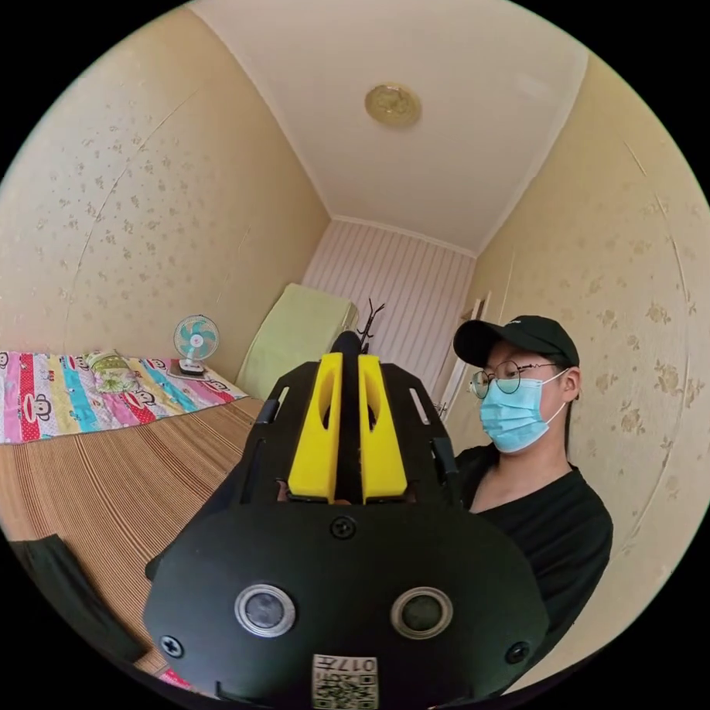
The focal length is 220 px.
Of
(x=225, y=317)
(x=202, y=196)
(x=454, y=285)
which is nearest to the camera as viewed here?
(x=202, y=196)

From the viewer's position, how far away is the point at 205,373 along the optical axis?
1.536 m

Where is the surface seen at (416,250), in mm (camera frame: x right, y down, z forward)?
(852, -1441, 2746)

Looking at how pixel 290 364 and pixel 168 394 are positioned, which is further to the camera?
pixel 290 364

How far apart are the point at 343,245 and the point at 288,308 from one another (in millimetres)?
1255

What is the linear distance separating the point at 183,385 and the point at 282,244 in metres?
1.839

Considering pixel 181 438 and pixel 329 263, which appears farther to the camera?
pixel 329 263

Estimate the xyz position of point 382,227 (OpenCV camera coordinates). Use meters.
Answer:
(0.398, -1.843, 2.828)

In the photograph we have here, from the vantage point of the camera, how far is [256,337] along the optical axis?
2.360 metres

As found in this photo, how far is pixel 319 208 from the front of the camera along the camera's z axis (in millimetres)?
2598

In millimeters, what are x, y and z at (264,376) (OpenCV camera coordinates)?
(-1005, 235, 2293)

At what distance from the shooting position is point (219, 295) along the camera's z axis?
5.668 ft

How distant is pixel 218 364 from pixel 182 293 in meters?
0.808

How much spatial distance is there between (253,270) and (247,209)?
0.624m

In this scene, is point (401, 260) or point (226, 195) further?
point (401, 260)

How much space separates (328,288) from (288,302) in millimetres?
630

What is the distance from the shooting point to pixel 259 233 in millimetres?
1892

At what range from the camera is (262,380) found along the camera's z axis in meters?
2.284

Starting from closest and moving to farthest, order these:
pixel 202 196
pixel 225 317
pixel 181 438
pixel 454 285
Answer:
pixel 181 438 < pixel 202 196 < pixel 225 317 < pixel 454 285

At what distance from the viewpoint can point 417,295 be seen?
2.724 metres

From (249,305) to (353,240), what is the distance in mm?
1737

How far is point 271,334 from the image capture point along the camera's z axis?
7.845 feet

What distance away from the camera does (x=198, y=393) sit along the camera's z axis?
3.984ft
